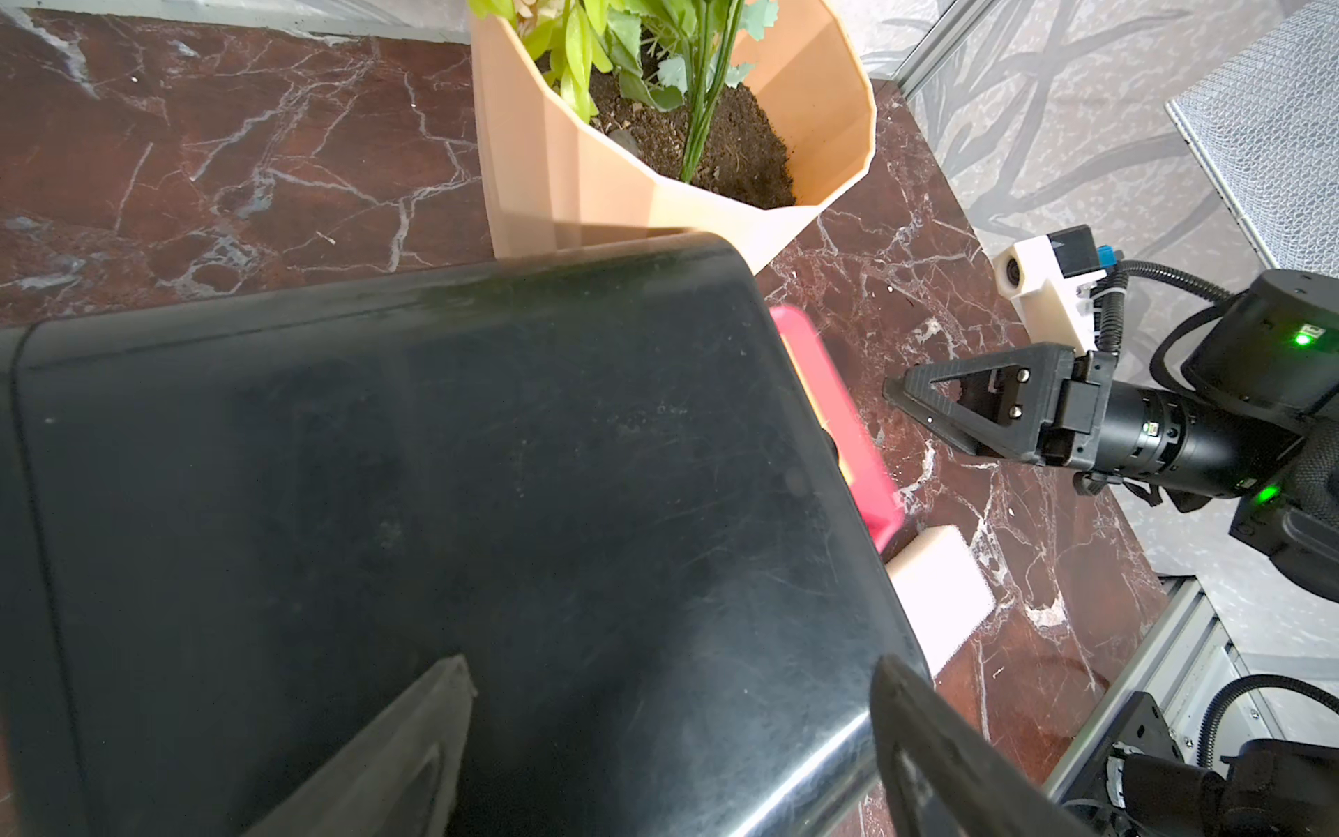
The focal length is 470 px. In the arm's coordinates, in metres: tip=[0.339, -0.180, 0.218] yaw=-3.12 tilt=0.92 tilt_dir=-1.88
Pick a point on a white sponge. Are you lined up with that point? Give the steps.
White sponge: at (936, 579)
Where the gripper would land if lowered vertically: (631, 671)
Error right in the picture ≈ 0.314 m
Error up in the picture ≈ 0.037 m
Picture right, in the arm's axes = (cos(yaw), sin(yaw)) = (cos(-3.12), sin(-3.12)) = (-1.000, -0.022)
Picture up, in the arm's axes = (-sin(yaw), cos(yaw)) = (0.022, -1.000)
Move = error right * picture right + error up * picture up = 0.314 * (-1.000, -0.022) + 0.037 * (0.022, -1.000) = (-0.313, -0.044) m
Goal = tip + move = (0.339, -0.180) + (-0.313, -0.044) = (0.026, -0.224) m
Length of the move = sqrt((-0.313)^2 + (-0.044)^2) = 0.316 m
Lined up (within 0.02 m)? 0.316 >= 0.02, so no
